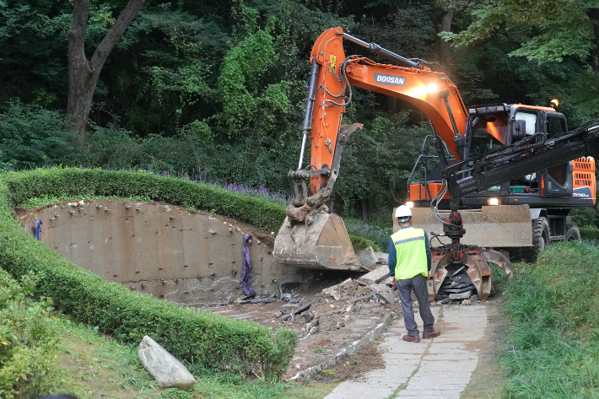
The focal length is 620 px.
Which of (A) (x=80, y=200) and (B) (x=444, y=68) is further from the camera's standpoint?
(B) (x=444, y=68)

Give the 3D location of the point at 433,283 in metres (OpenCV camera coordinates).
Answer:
(2.11, 1.33, 9.85)

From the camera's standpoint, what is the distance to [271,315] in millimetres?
10516

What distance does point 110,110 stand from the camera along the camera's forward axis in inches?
767

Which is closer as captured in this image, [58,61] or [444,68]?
[58,61]

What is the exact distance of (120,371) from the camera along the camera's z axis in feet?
17.4

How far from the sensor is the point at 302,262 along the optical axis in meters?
9.99

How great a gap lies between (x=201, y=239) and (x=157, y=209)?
42.7 inches

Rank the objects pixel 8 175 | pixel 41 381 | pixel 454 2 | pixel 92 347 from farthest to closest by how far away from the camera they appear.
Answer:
pixel 454 2 → pixel 8 175 → pixel 92 347 → pixel 41 381

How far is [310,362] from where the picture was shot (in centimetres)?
686

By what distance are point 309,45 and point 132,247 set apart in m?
11.4

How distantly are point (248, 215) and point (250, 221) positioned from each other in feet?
0.45

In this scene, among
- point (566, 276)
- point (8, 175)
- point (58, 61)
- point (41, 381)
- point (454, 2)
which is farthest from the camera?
point (454, 2)

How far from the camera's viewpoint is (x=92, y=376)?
16.6 feet

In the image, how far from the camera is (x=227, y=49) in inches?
743

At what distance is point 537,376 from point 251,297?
785 cm

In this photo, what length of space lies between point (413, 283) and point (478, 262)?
2251mm

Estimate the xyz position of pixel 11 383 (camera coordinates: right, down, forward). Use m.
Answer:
(-1.82, 1.16, 3.94)

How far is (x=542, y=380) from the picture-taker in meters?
5.11

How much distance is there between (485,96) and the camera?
22531mm

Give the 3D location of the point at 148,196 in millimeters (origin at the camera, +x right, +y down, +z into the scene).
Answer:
(-2961, -66, 12266)

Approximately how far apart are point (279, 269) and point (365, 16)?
1349 centimetres

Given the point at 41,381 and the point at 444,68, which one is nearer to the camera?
the point at 41,381
